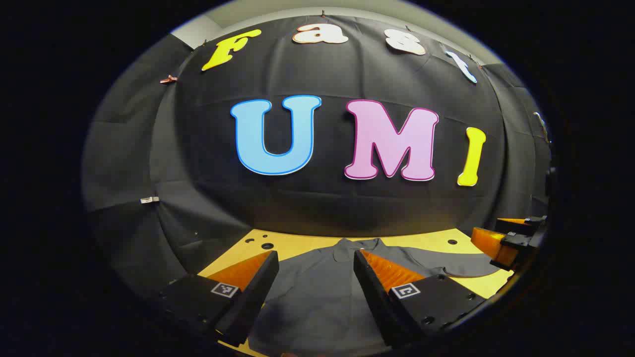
How much farther away does the black cloth wall seen at x=317, y=198 sit than the dark grey collared shirt seen at x=317, y=292? Answer in m. No need to be exact. Answer: Close to 0.27 m.
Quick one: depth of the yellow table seen at x=298, y=244? Answer in m. No need to be exact. Answer: I'd say 0.60 m.
what depth is the surface at x=384, y=72 at
Answer in m. No need to be exact. Answer: Roughly 0.42 m from the viewpoint.
